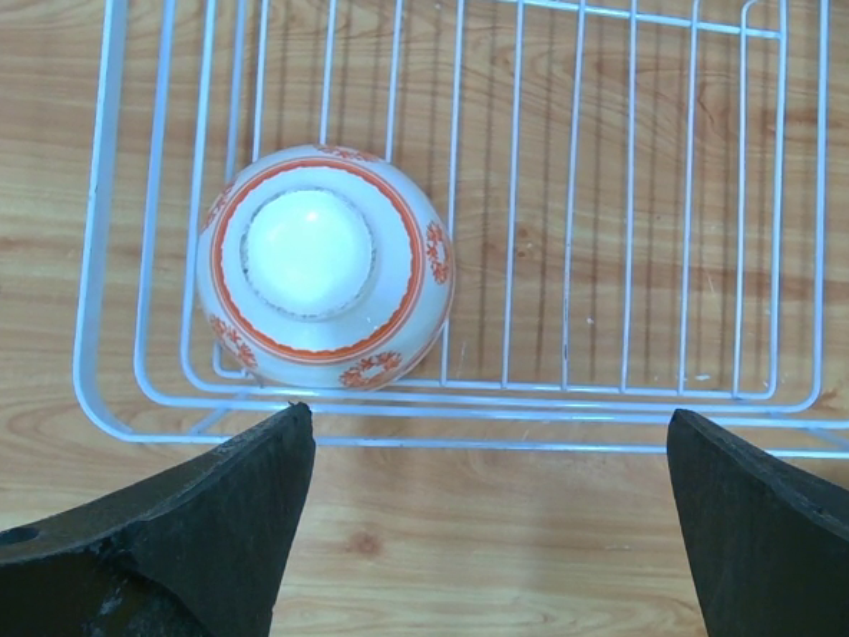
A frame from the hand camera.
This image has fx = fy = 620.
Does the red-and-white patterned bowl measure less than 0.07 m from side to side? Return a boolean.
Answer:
false
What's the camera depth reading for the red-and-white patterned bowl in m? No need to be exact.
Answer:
Around 0.22 m.
